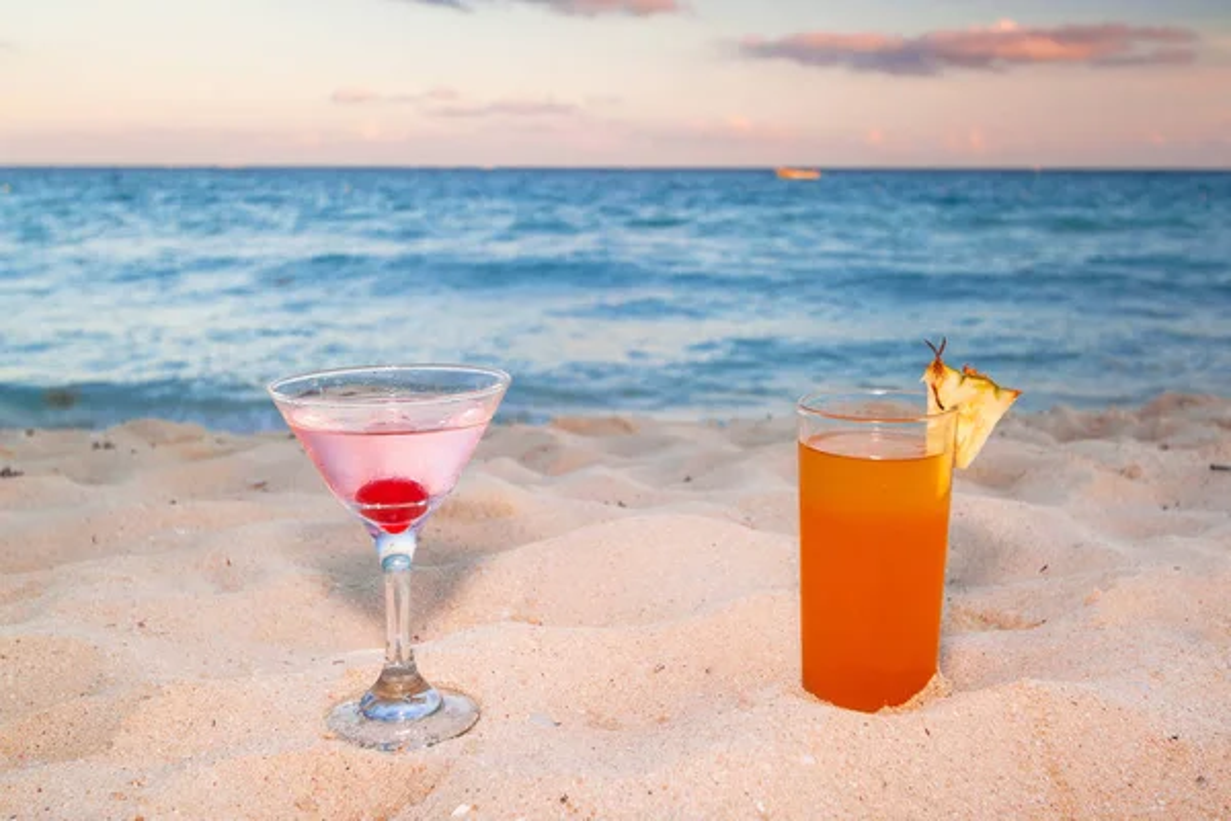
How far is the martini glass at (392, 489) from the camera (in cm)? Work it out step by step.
Opposite edges: (387, 367), (387, 750)
Actual span ≈ 17.1 cm
Span in pixels = 750 - 367 = 383 px
Focal length ≈ 1330 px
Depth = focal length × actual span / span in pixels = 1330 × 17.1 / 383 = 59.4 cm
